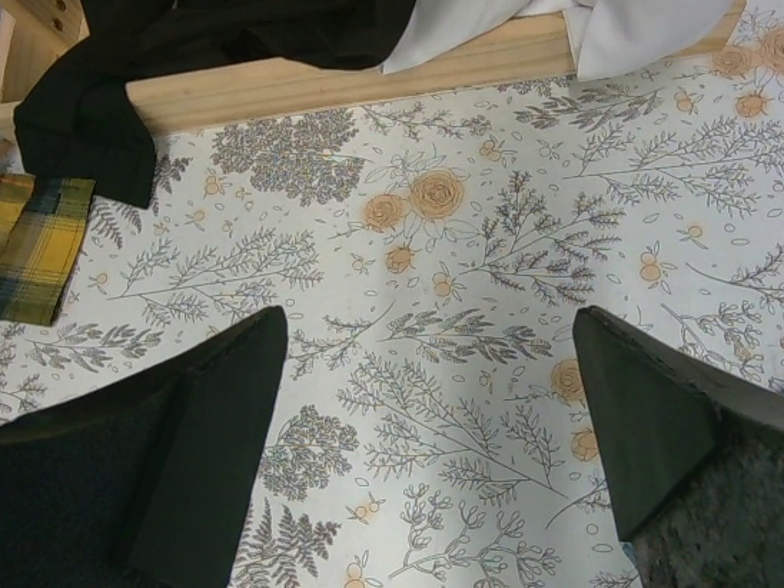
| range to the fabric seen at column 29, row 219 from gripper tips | 434mm |
